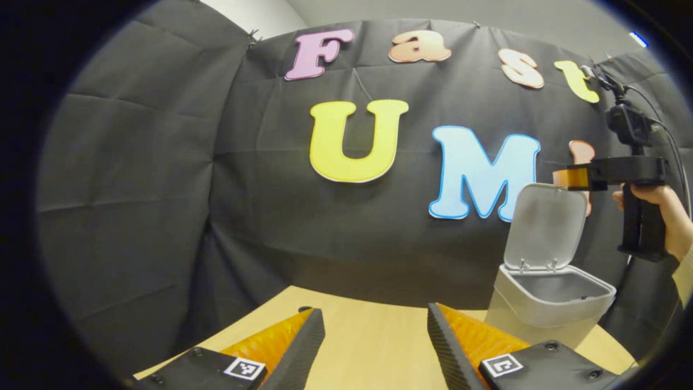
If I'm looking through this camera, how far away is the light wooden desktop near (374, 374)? Approx. 37.2 cm
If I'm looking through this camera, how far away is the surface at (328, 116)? Approx. 79.4 cm
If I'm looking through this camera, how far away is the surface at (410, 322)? Approx. 62.3 cm
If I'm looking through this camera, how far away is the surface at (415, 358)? Approx. 42.8 cm
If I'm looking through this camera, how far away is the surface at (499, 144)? Approx. 65.8 cm
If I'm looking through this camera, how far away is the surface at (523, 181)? Approx. 62.3 cm
